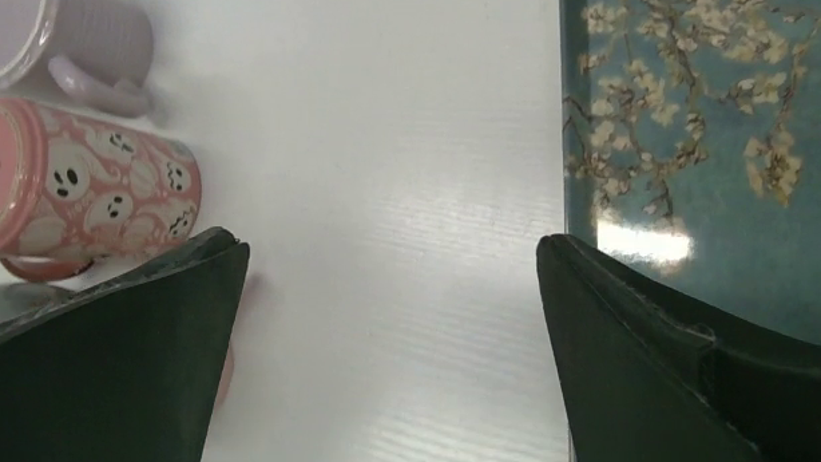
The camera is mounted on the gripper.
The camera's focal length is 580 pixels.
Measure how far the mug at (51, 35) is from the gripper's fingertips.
Approx. 31.4 cm.
